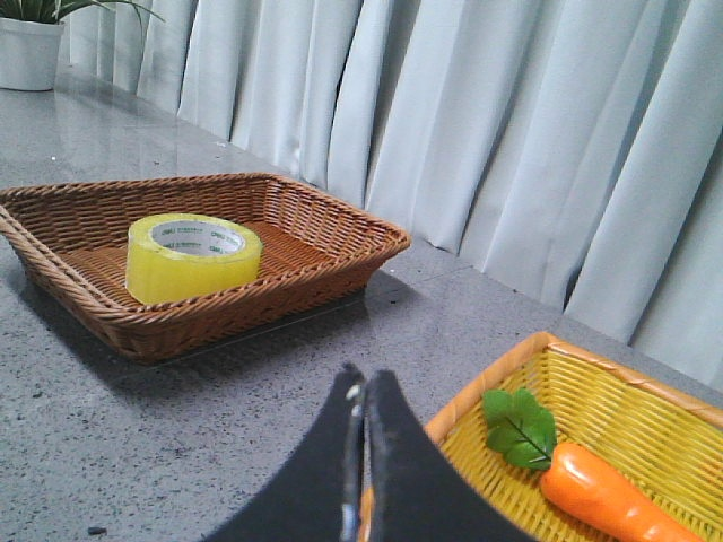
Can you measure pixel (565, 219) to pixel (343, 480)? (Unit: millimeters) No need to be exact. -> The distance separating pixel (565, 219) and pixel (343, 480) is roughly 607 mm.
Can you estimate how far the potted plant located at (33, 44) is from pixel (328, 470)? (Unit: millimeters) No need to be exact. -> The segment joining pixel (328, 470) and the potted plant located at (33, 44) has a length of 1211 mm.
The potted plant located at (33, 44) is how far from the camera? (Unit: millimeters) No need to be exact. -> The depth of the potted plant located at (33, 44) is 1031 mm.
depth of pixel (343, 480)
(Unit: millimeters) No need to be exact. -> Seen from the camera, pixel (343, 480) lies at a depth of 74 mm.
